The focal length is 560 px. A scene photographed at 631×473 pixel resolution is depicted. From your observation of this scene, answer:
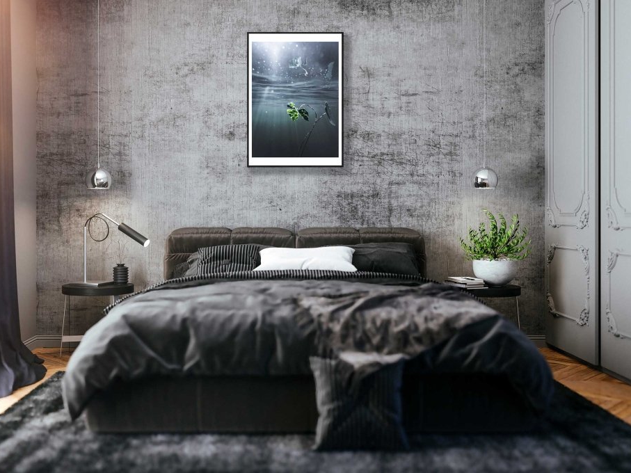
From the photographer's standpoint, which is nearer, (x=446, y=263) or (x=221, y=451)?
(x=221, y=451)

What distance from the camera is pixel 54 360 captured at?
156 inches

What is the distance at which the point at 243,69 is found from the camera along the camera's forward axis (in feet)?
14.8

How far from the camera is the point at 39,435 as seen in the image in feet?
7.80

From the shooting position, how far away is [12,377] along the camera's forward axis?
10.5 ft

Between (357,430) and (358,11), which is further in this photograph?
(358,11)

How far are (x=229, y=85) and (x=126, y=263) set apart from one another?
1.65 meters

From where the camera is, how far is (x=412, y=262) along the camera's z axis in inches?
160

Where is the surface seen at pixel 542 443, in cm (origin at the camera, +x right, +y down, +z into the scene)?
(94, 86, 240)

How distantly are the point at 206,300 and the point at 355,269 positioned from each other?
4.59ft

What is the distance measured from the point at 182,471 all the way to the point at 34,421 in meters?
0.96

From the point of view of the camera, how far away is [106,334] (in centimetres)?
235

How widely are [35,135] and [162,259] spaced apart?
1402 millimetres

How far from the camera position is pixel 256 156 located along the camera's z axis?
14.7 feet

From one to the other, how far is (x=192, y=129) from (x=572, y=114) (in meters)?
2.86

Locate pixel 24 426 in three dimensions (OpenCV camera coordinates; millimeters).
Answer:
(-1333, 867, 2501)

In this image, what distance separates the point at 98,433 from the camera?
94.3 inches

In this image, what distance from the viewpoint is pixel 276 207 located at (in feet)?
14.8

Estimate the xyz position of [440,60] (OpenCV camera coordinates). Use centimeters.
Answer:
(100, -142, 459)

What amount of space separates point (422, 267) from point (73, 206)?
9.15 ft
